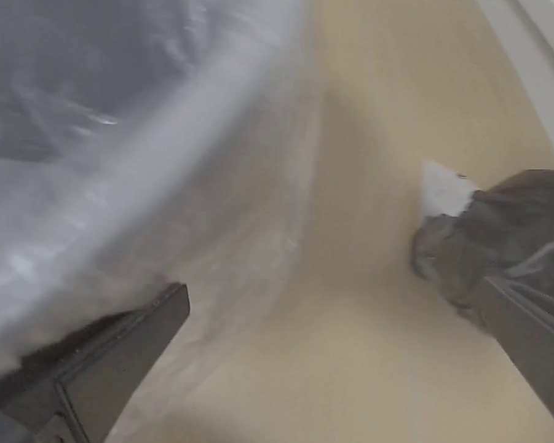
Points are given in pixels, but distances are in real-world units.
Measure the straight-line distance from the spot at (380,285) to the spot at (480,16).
I'd say 21.3 in.
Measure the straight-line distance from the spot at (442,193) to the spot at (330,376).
I'd say 7.0 in.
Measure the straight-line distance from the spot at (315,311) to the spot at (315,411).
I'd say 3.2 in.
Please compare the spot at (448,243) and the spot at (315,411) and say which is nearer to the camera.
That's the spot at (448,243).
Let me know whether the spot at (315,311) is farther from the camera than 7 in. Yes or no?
yes
